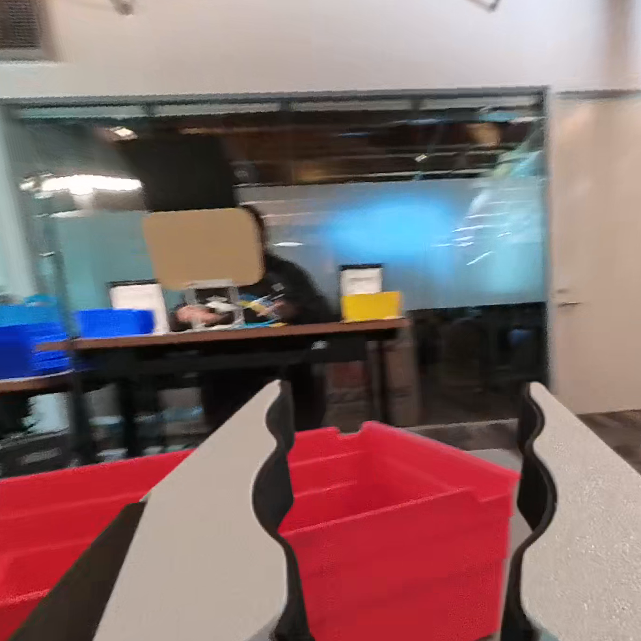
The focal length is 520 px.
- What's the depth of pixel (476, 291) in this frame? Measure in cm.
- 404 cm, roughly.
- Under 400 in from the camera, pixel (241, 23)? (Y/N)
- Y
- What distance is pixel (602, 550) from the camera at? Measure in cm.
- The depth is 7 cm.
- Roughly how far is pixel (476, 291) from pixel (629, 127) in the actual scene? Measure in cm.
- Approximately 163 cm.
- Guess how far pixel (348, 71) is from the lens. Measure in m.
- I'd estimate 4.03 m.
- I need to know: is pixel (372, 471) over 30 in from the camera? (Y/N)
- N
